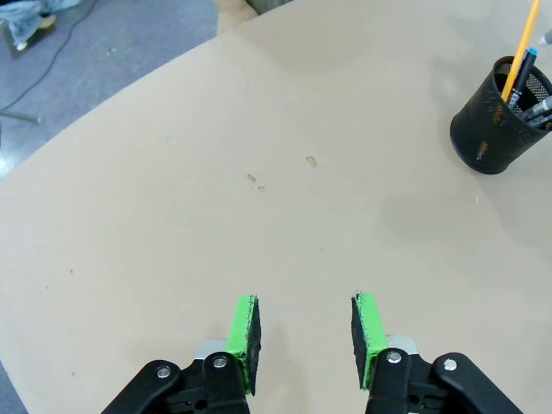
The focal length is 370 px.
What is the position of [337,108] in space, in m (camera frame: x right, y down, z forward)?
(0.062, -0.101, 0.364)

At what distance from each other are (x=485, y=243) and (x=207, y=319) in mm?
271

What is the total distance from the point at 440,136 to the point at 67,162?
1.284ft

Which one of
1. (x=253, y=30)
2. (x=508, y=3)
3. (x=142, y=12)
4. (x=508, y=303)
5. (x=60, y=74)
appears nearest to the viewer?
(x=508, y=303)

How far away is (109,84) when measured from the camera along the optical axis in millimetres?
1464

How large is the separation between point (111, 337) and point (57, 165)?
186mm

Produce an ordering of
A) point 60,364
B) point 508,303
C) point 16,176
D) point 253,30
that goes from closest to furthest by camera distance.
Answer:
point 60,364
point 508,303
point 16,176
point 253,30

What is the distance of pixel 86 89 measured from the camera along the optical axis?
1.459 meters

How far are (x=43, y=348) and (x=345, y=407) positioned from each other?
11.18 inches

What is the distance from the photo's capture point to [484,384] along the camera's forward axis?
3.19 inches

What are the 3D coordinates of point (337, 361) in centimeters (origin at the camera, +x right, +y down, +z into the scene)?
(5.1, 13.0, 28.9)

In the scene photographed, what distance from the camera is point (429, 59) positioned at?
0.389 meters

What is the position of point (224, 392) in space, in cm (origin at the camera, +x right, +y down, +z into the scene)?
(-1.4, 4.9, 8.9)

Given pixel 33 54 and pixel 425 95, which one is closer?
pixel 425 95

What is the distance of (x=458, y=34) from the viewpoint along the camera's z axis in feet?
1.334

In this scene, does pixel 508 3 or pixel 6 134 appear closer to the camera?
pixel 508 3

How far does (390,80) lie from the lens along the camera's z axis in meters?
0.377

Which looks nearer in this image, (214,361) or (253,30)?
(214,361)

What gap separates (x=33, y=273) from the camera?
0.307 metres

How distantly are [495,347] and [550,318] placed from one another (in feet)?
0.260

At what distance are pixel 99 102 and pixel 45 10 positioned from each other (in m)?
0.813

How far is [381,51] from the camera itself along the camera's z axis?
390mm

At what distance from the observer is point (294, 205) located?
1.089 feet
